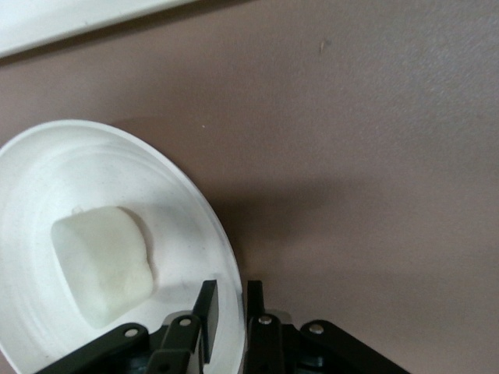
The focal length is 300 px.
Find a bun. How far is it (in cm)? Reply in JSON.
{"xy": [102, 263], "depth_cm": 15.9}
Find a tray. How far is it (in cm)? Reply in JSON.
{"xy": [55, 23], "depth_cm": 17.8}
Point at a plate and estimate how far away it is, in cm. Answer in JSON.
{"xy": [47, 168], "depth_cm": 18.4}
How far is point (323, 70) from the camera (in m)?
0.142
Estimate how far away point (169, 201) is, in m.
0.168
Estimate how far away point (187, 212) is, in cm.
16.5
